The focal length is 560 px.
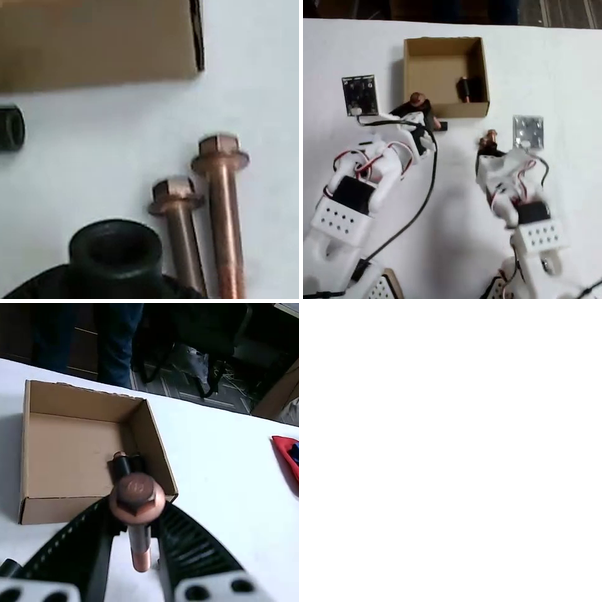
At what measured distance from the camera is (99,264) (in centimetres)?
11.5

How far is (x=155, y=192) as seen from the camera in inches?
7.90

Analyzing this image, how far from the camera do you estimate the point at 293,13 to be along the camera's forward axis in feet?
0.794

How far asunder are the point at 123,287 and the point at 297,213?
10.5 cm

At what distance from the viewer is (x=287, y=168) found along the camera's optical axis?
0.210 meters

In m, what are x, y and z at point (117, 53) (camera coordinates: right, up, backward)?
(-0.012, 0.037, -0.221)

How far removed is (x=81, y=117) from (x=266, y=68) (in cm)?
7.8

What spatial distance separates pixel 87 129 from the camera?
232 millimetres

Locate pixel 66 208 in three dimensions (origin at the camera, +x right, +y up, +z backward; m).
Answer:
(-0.032, -0.023, -0.216)

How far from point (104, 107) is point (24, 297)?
12.9 centimetres

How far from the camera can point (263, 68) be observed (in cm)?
23.2

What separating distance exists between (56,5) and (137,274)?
12.0 cm

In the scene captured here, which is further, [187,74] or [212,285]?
[187,74]

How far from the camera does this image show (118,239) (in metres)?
0.127

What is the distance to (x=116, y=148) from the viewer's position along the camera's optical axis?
0.740 feet

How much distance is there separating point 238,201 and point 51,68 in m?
0.092

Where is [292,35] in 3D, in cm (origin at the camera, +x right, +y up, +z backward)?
(5.8, 4.6, -23.7)

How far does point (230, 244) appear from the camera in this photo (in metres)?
0.188

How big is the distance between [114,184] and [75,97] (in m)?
0.046

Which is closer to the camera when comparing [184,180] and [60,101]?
[184,180]
